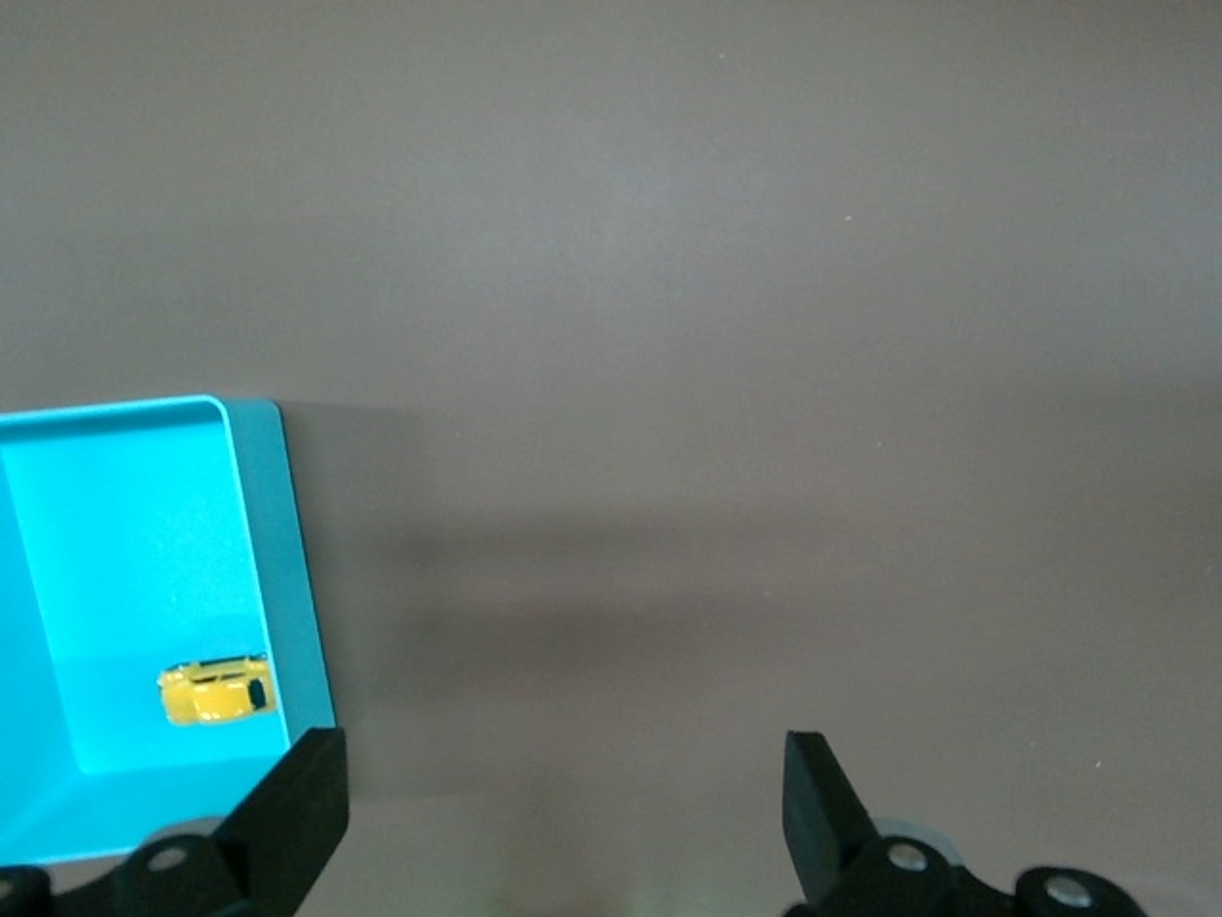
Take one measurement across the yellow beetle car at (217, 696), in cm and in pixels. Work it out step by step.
Physical span ≈ 4.8 cm
Edges: (213, 661), (221, 722)
Span in pixels = √((221 − 213)² + (722 − 661)²) = 62 px
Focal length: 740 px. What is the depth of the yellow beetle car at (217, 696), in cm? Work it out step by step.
Distance = focal length × physical span ÷ span in pixels = 740 × 4.8 ÷ 62 = 57.3 cm
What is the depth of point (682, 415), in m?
0.59
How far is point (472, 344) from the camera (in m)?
0.58
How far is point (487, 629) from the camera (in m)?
0.62
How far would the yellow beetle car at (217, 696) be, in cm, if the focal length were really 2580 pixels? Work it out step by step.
Distance = focal length × physical span ÷ span in pixels = 2580 × 4.8 ÷ 62 = 199.7 cm
